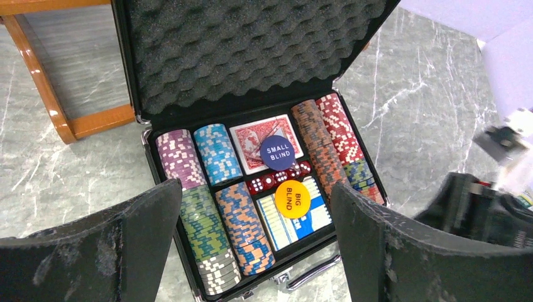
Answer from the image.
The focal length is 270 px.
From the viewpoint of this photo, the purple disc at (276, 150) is 35.2 cm away.
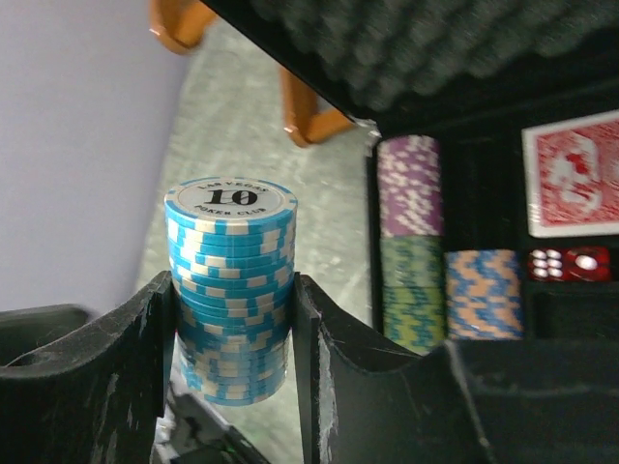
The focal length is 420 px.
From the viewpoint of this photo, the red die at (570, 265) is 22.9 cm away.
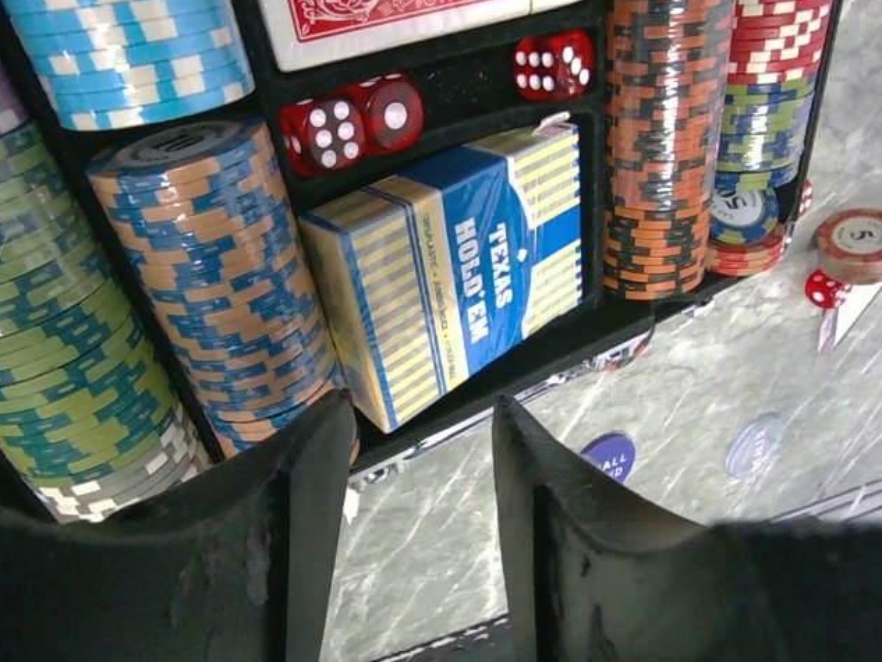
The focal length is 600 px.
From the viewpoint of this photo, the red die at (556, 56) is 17.1 cm away.
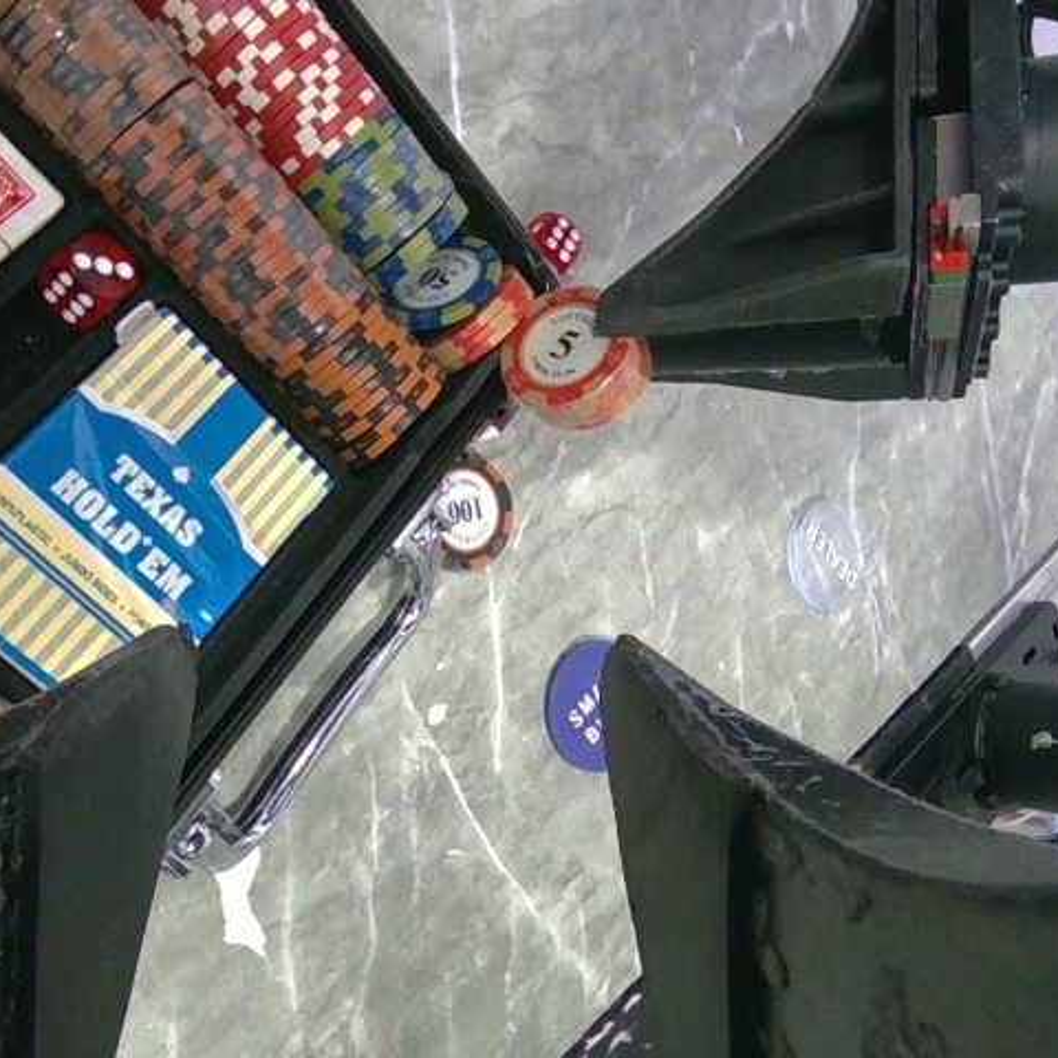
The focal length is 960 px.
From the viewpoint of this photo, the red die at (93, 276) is 23.3 cm away.
